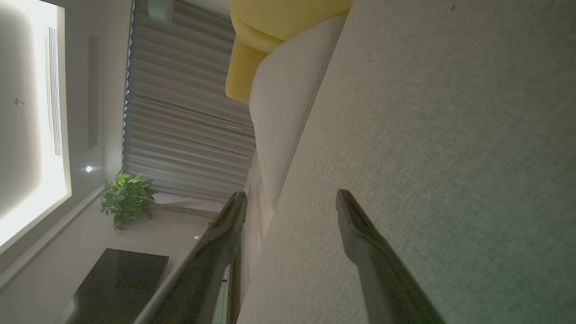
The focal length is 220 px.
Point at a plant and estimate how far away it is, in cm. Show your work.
Position in the image: (127, 198)
Opposite edges: (101, 209), (150, 187)
Size in the image = √((150 - 101)² + (209 - 187)²) = 54 px
Actual size ≈ 69.2 cm
Distance = focal length × actual size / size in the image = 220 × 69.2 / 54 = 281.9 cm
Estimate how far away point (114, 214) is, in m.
3.064
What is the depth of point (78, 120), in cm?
272.2
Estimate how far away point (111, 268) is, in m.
2.365
